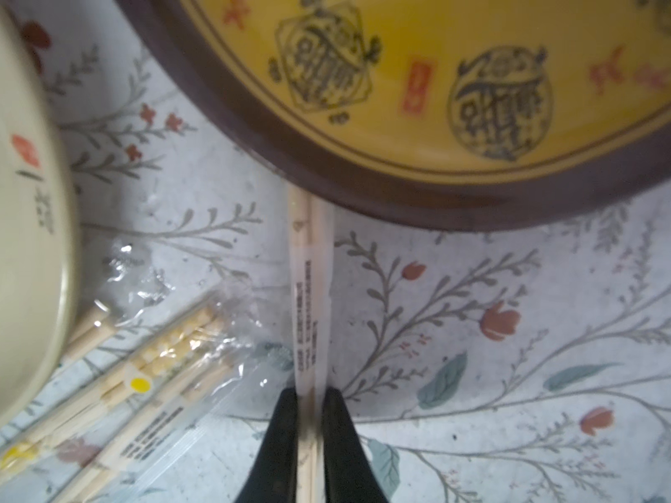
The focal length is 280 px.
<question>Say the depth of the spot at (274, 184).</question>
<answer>It's about 2.9 in away.</answer>
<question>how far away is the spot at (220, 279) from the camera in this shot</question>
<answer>Depth: 3.2 in.</answer>
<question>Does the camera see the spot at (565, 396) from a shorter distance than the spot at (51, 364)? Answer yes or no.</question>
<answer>No</answer>
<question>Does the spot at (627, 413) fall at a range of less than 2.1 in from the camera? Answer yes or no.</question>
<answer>No</answer>
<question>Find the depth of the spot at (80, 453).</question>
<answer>Its depth is about 3.9 in.</answer>
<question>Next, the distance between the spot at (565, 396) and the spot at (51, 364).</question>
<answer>About 6.1 in, straight-line.</answer>
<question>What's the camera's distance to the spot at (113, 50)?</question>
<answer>It's 2.4 in away.</answer>
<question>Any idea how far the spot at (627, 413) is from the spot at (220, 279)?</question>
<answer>About 5.7 in, straight-line.</answer>
